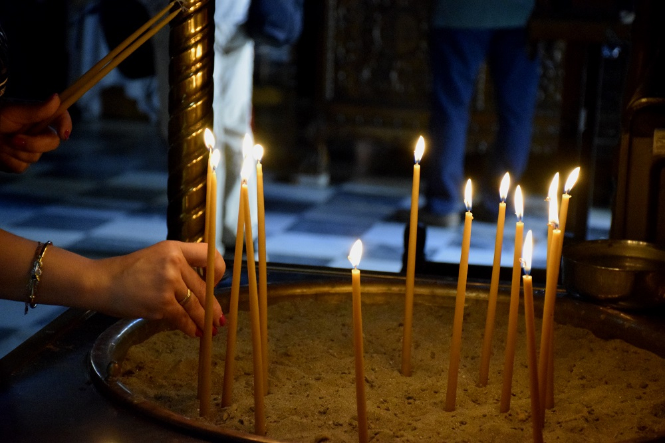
Question: distance from camera to the beaded bracelet at (x=35, y=274)? No need to be exact.
Answer: 1097 mm

Question: The spot at (x=70, y=282) nearer to the lens than the spot at (x=606, y=342)? Answer yes or no.
Answer: yes

Question: Which sits closer to the camera, the lit candle at (x=254, y=309) or the spot at (x=320, y=358), in this frame?
Answer: the lit candle at (x=254, y=309)

Question: So how far away from us is the spot at (x=141, y=269) in this picture? No need to be exact.
Answer: 1086 mm

Question: Calculate the distance from the lit candle at (x=254, y=309) to the beaded bracelet at (x=35, y=274). No need to be exact.
Answer: 187 mm

